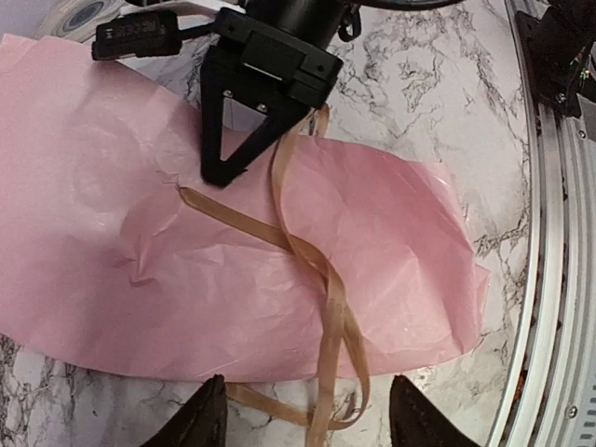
Figure out whether the spot at pixel (x=321, y=222) or the spot at pixel (x=335, y=130) is nearer the camera. Format: JSON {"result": "spot at pixel (x=321, y=222)"}
Which lies at the greater depth: the spot at pixel (x=362, y=244) or the spot at pixel (x=209, y=410)? Format: JSON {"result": "spot at pixel (x=362, y=244)"}
Guess how far the spot at pixel (x=164, y=161) is from the lens. Use centimetres. Format: JSON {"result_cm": 19.3}
How far from the camera would you say the spot at pixel (x=125, y=434) is? Use centimetres. Format: JSON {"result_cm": 17.0}
Determine the distance from the spot at pixel (x=271, y=61) to the spot at pixel (x=362, y=244). Use centimetres. Format: JSON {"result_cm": 11.0}
So is the spot at pixel (x=271, y=61) further from the camera than 6 centimetres, would you say? Format: JSON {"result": true}
Estimate the real-world distance between the spot at pixel (x=335, y=130) and the spot at pixel (x=164, y=161). Use centimetres. Format: JSON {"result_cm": 13.2}
